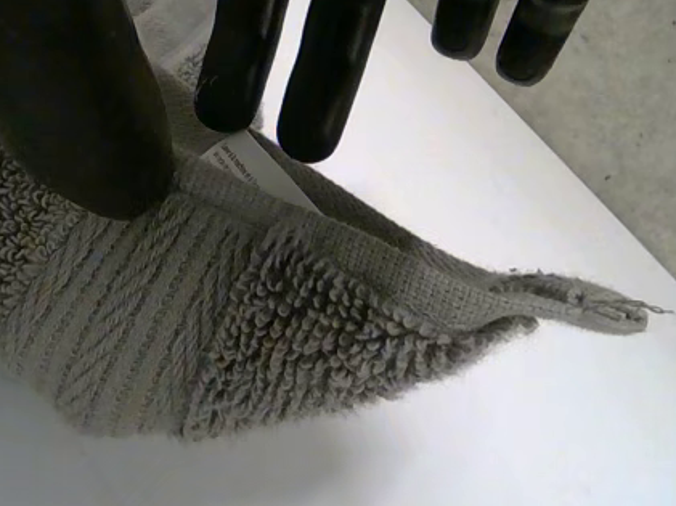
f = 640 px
Query: How far from pixel x=464, y=212 is pixel x=660, y=32? (Unit: cm)
Result: About 27.6 centimeters
Query: Say the depth of pixel x=524, y=222. (Unit: cm)
Result: About 45.1 centimeters
Query: does pixel x=660, y=32 exceed 100 centimeters in distance from the camera
Reply YES or NO.
Result: NO
Query: Depth reading at pixel x=400, y=169? (Unit: cm)
Result: About 39.0 centimeters
Query: Which is more close to camera, pixel x=620, y=235 or pixel x=426, y=185?
Result: Pixel x=426, y=185
